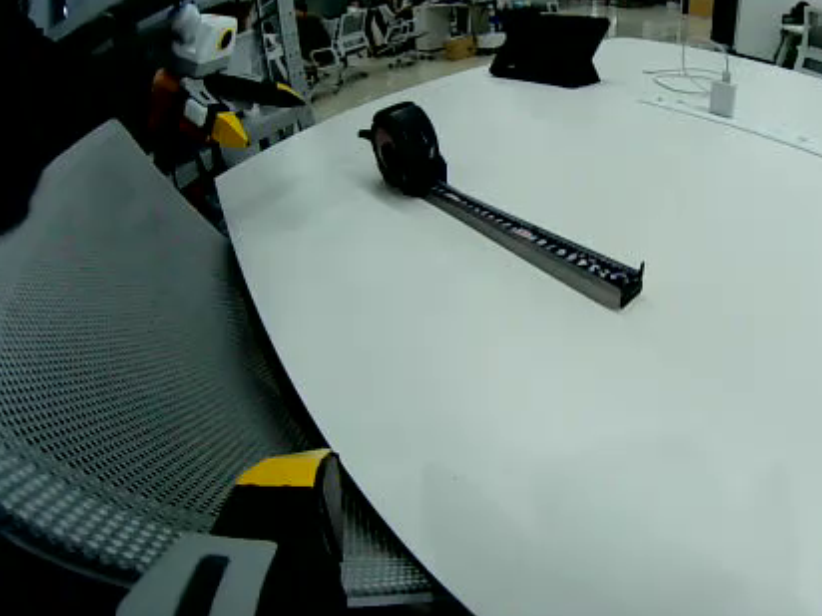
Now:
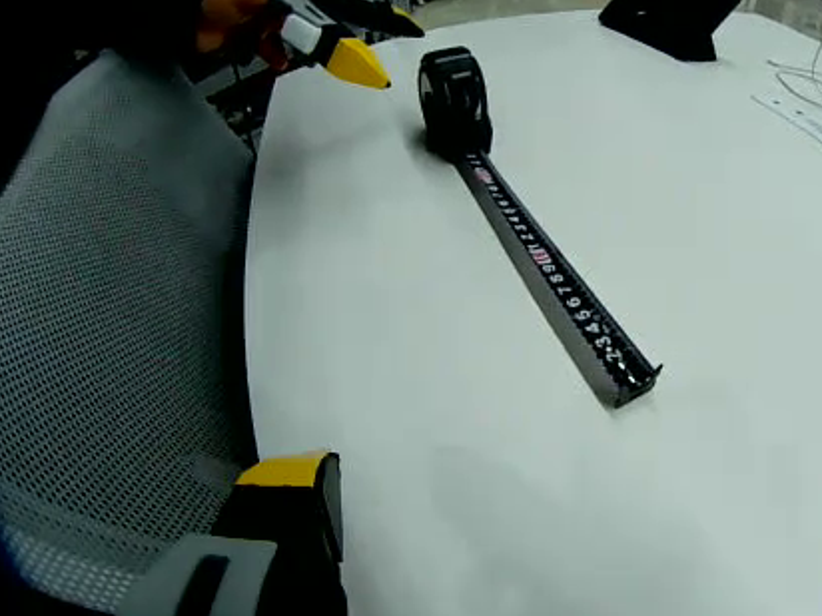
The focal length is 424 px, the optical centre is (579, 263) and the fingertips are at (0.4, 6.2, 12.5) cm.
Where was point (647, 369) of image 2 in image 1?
[633, 273]
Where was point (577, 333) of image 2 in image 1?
[573, 270]
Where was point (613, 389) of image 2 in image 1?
[613, 294]
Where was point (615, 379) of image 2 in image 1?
[616, 287]
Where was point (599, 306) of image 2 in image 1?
[580, 248]
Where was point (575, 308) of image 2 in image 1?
[564, 254]
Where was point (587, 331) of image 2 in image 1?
[580, 265]
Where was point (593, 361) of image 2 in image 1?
[591, 282]
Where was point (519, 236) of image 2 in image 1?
[499, 226]
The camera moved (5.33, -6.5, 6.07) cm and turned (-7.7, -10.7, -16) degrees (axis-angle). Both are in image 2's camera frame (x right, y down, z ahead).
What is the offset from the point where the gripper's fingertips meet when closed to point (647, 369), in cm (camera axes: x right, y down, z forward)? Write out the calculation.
Same point in image 1: (633, 273)
Lens distortion: small
Without the rotation = (633, 273) rotated by (7.7, 10.7, 16) degrees = (719, 242)
Parallax in y = 242 - 369 = -127 px
Pixels from centre = 242 - 263 = -21 px
Depth = (focal length * move down - pixels from centre * move ahead) / parallax = (424 * (-6.5) - (-21) * 6.07) / (-127) = (-2756 - (-127.47)) / (-127) = -2628.53 / (-127) = 20.7 cm
Right of the camera: about 3.4 cm
Down from the camera: about 5.4 cm
Offset = (right, down, depth) - fingertips = (3.4, 5.4, 20.7) - (0.4, 6.2, 12.5) = (3.0, -0.8, 8.2) cm
Between the fingers? no
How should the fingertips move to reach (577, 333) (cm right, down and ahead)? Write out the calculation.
Same point in image 1: (573, 270)
Lens distortion: small
Without the rotation = (573, 270) rotated by (7.7, 10.7, 16) degrees = (659, 222)
Parallax in y = 222 - 333 = -111 px
Pixels from centre = 222 - 263 = -41 px
Depth = (focal length * move down - pixels from centre * move ahead) / parallax = (424 * (-6.5) - (-41) * 6.07) / (-111) = (-2756 - (-248.87)) / (-111) = -2507.13 / (-111) = 22.6 cm
Right of the camera = (x - centre x) * depth / focal length = (577 - 579) * 22.6 / 424 = -0.1 cm
Down from the camera = (y - centre y) * depth / focal length = (333 - 263) * 22.6 / 424 = 3.7 cm
Offset = (right, down, depth) - fingertips = (-0.1, 3.7, 22.6) - (0.4, 6.2, 12.5) = (-0.5, -2.5, 10.1) cm
Between the fingers? no
